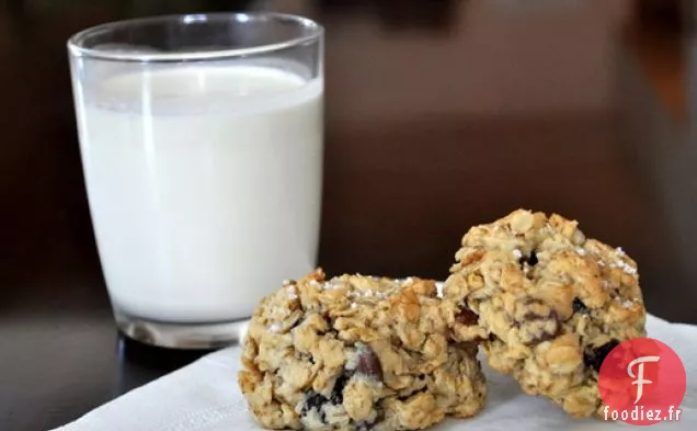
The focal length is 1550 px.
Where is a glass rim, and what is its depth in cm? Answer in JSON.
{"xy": [190, 19], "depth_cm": 48.0}
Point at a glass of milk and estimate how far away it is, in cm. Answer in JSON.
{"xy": [200, 165], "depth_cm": 43.1}
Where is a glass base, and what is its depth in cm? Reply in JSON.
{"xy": [181, 332], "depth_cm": 44.5}
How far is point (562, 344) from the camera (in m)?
0.356
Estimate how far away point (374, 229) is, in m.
0.523
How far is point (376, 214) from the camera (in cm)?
53.9
